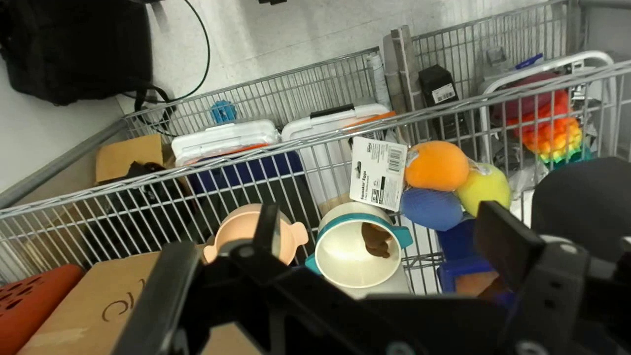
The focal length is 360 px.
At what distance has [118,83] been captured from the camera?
3.321ft

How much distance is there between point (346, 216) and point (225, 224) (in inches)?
6.84

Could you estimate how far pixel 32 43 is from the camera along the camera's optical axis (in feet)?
2.64

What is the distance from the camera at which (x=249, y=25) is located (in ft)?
3.67

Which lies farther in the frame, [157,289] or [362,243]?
[362,243]

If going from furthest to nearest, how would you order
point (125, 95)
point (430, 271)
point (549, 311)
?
point (125, 95) > point (430, 271) > point (549, 311)

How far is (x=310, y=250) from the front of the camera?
62.5cm

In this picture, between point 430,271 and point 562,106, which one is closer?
point 430,271

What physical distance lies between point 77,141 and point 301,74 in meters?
0.68

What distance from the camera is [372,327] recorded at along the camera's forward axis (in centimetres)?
7.6

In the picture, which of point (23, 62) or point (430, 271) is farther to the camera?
point (23, 62)

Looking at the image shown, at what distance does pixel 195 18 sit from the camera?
1126 millimetres

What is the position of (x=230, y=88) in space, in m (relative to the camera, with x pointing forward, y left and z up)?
(1.078, 0.249, 0.266)

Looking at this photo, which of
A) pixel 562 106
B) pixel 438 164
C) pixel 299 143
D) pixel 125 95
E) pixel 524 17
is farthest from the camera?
pixel 125 95

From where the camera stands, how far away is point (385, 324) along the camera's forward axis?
76 mm

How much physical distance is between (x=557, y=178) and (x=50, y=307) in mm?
756

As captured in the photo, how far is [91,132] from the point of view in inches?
43.41

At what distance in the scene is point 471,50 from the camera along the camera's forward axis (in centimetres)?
100.9

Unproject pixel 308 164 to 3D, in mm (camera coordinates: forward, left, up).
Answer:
(982, 17, 36)

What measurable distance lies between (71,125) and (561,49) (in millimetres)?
1402

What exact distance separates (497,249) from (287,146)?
39.9 centimetres

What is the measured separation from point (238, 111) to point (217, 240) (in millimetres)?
707

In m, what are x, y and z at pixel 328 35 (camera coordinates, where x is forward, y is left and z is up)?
(1.107, -0.041, 0.437)
